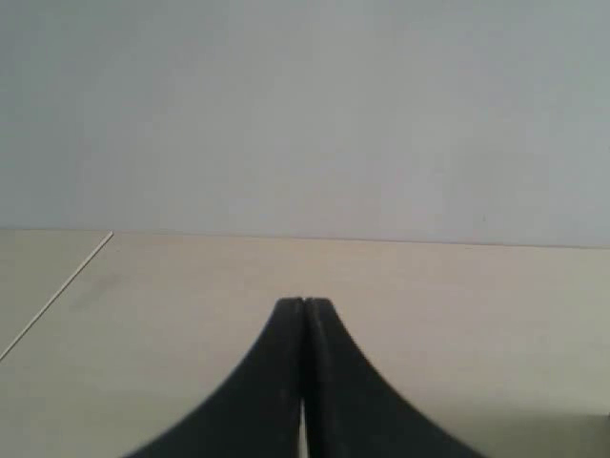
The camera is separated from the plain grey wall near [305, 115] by 673 mm.
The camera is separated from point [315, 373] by 87 mm.
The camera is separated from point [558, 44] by 608 mm.
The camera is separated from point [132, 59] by 652 mm.
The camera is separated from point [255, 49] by 633 mm.
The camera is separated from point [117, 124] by 699 mm.
